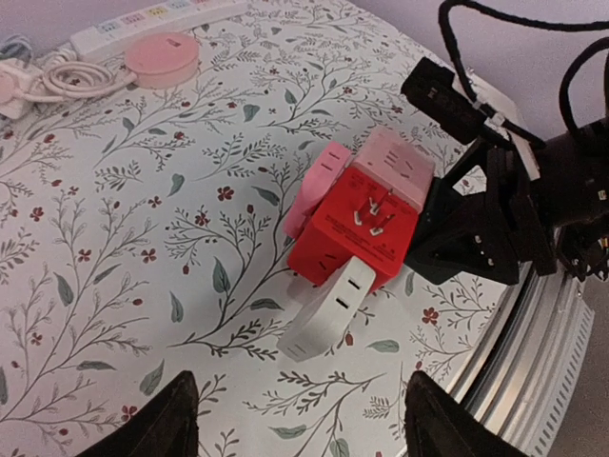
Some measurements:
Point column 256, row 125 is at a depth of 35.8 centimetres.
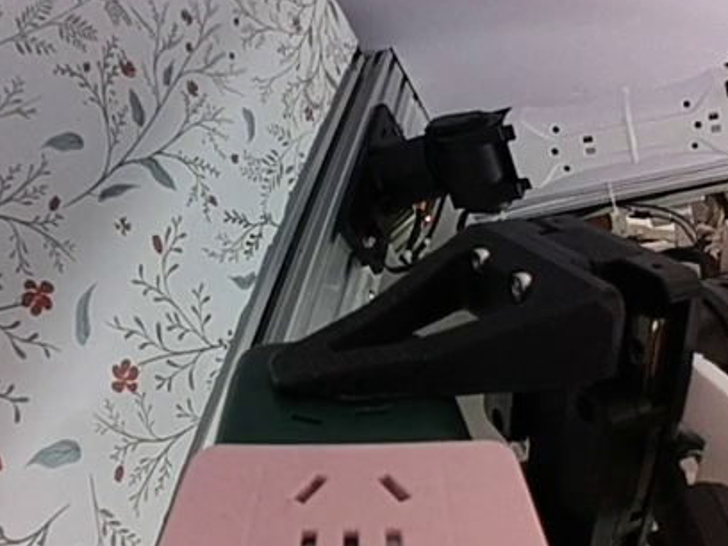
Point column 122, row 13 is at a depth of 33.3 centimetres.
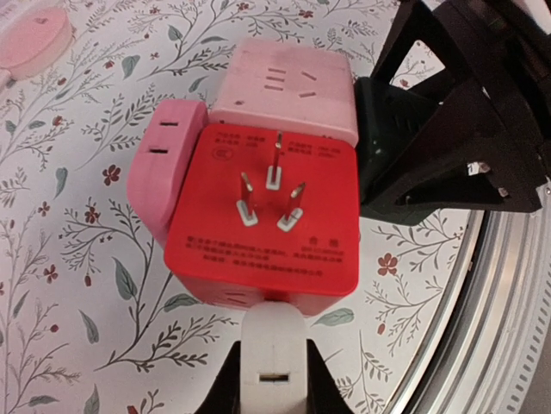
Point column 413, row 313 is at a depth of 20.0 centimetres.
